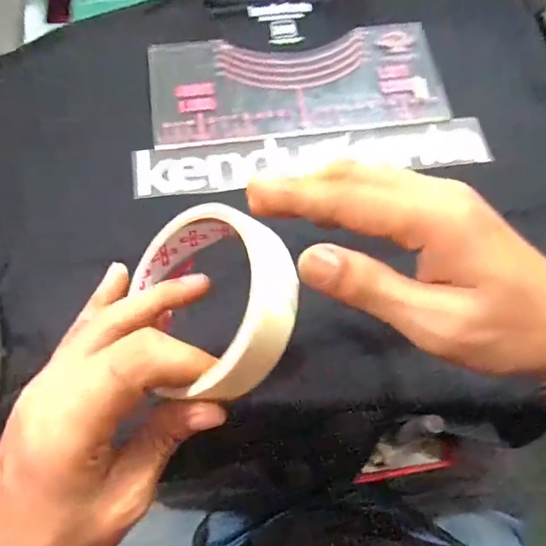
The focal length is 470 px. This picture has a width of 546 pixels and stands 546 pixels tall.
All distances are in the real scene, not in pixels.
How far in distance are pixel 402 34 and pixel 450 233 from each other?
13.10 inches

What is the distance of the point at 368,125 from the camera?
1.327 feet

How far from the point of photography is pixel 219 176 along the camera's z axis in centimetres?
38.4

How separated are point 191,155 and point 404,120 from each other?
0.615 feet

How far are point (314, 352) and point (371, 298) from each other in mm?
291

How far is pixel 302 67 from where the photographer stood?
0.43 m

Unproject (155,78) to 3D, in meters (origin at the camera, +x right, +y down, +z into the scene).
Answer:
(-0.104, -0.173, 0.416)

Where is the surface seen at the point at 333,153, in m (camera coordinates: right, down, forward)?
(0.051, -0.101, 0.395)

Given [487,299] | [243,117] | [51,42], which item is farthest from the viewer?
[51,42]

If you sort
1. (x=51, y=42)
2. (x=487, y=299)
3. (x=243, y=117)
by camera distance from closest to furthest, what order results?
1. (x=487, y=299)
2. (x=243, y=117)
3. (x=51, y=42)

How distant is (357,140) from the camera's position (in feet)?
1.31

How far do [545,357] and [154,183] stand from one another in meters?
0.30

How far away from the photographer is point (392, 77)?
42.6 centimetres

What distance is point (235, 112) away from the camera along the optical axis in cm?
40.7

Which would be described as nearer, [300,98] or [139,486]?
[139,486]

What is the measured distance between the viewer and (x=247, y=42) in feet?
1.48

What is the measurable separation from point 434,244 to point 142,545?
426 millimetres

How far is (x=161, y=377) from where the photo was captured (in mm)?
181

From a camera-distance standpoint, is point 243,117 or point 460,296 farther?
point 243,117

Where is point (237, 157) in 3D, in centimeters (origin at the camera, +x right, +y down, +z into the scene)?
(-3.0, -9.7, 39.1)

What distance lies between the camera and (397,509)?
438 mm
